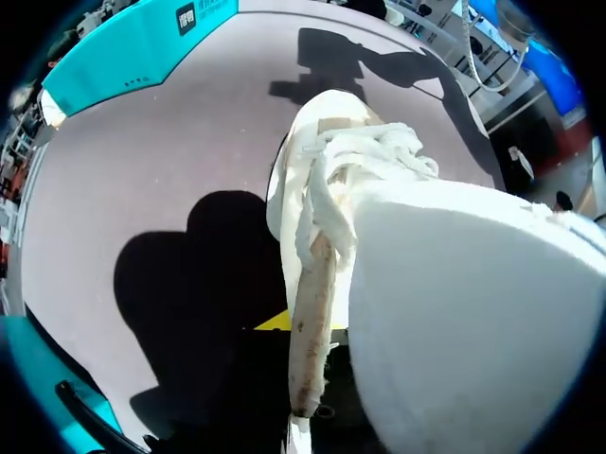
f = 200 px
The point at (x=258, y=250) is how far from the camera, in inches?
6 inches.

Could you estimate how far the point at (x=263, y=253) is from the camera, in inches?
6 inches.

Tell me the distance from the viewpoint to the point at (x=194, y=347). Give it in inches.
5 inches.

Which one is more in the foreground, the point at (x=347, y=64) or the point at (x=200, y=92)?
The point at (x=200, y=92).

If I'm looking through this camera, how far away is the point at (x=183, y=323), in inches?
5 inches.

Estimate the camera's range to the point at (x=180, y=277). Give it in inches.
5 inches.

